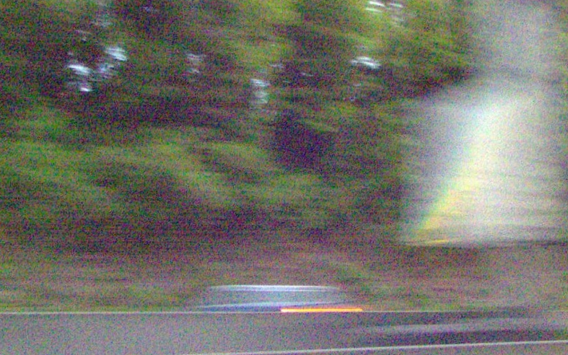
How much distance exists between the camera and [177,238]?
35855 mm

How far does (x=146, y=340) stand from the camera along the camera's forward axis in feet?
26.0

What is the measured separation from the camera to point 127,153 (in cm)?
3480

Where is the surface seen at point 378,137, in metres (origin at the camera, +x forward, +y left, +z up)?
(46.38, -6.12, 2.39)

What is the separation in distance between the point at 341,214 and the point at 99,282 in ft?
50.8

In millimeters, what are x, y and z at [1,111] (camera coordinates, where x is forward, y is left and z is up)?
(37032, 14231, 3088)

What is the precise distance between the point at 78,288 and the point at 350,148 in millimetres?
20374

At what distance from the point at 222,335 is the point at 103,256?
2545 centimetres

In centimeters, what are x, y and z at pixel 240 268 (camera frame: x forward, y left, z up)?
(3507, 214, -436)

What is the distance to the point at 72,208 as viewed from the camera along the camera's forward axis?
30.6 metres

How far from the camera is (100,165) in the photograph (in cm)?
3318

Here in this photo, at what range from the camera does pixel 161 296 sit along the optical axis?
3039 centimetres

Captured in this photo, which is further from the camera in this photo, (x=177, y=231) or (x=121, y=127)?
(x=121, y=127)

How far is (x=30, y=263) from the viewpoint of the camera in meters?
30.3

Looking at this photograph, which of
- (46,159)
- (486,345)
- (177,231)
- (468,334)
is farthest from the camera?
(177,231)

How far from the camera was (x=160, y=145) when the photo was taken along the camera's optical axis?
35147 mm

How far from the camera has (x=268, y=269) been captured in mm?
35673

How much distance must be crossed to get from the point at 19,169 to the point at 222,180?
10.0m

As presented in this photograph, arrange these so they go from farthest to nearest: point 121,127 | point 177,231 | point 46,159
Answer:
1. point 121,127
2. point 177,231
3. point 46,159

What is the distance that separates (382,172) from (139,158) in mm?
18889

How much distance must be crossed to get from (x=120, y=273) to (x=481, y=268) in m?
22.9

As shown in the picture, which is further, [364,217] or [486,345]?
[364,217]

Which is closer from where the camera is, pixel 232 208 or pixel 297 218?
pixel 232 208
